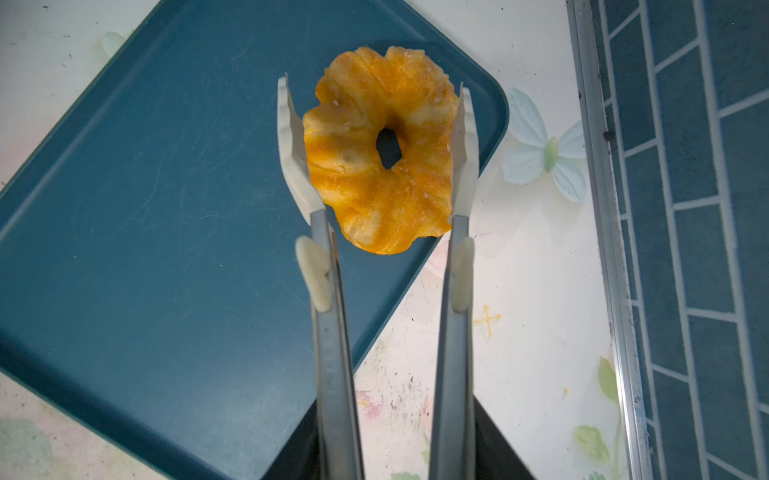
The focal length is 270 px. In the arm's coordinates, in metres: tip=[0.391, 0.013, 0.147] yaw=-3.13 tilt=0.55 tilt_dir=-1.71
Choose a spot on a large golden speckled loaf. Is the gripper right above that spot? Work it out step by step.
Large golden speckled loaf: pixel (375, 92)
Spot straight below the gripper: (374, 332)
Error right in the picture ≈ 0.000 m
Error up in the picture ≈ 0.161 m
Picture right, in the arm's axes = (cos(yaw), sin(yaw)) = (cos(-3.13), sin(-3.13)) = (-1.000, -0.012)
Picture up, in the arm's axes = (-sin(yaw), cos(yaw)) = (0.012, -1.000)
Move = error right × picture right + error up × picture up = 0.000 × (-1.000, -0.012) + 0.161 × (0.012, -1.000) = (0.002, -0.161) m
Goal = tip + move = (0.391, 0.013) + (0.002, -0.161) = (0.393, -0.148) m
Length of the move = √(0.002² + (-0.161)²) = 0.161 m
Lined up (within 0.02 m)? 0.161 ≥ 0.02, so no
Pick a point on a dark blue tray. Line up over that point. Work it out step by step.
Dark blue tray: pixel (156, 329)
Spot straight below the gripper: (374, 332)
Error right in the picture ≈ -0.163 m
Error up in the picture ≈ 0.006 m
Picture right, in the arm's axes = (cos(yaw), sin(yaw)) = (cos(-3.13), sin(-3.13)) = (-1.000, -0.012)
Picture up, in the arm's axes = (-sin(yaw), cos(yaw)) = (0.012, -1.000)
Move = error right × picture right + error up × picture up = -0.163 × (-1.000, -0.012) + 0.006 × (0.012, -1.000) = (0.163, -0.004) m
Goal = tip + move = (0.391, 0.013) + (0.163, -0.004) = (0.554, 0.009) m
Length of the move = √(0.163² + (-0.004)²) = 0.163 m
Lined up before moving (within 0.02 m)? 0.163 ≥ 0.02, so no
